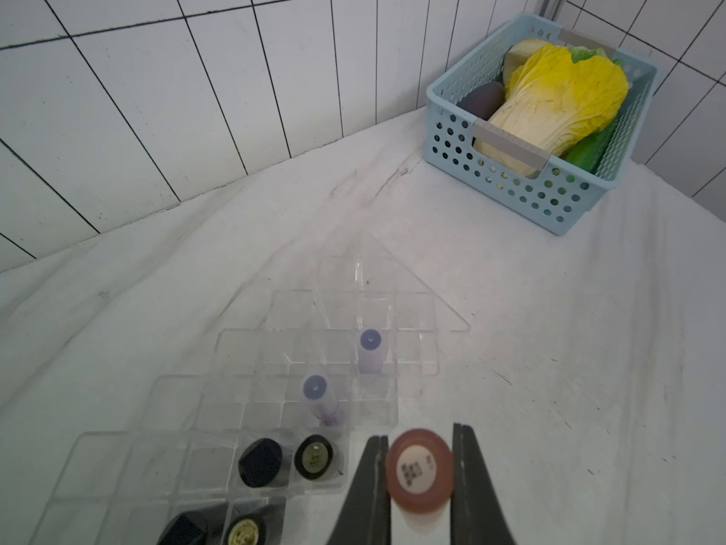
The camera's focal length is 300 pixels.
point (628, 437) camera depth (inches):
8.6
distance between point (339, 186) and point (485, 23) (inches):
12.9
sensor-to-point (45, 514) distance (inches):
8.2
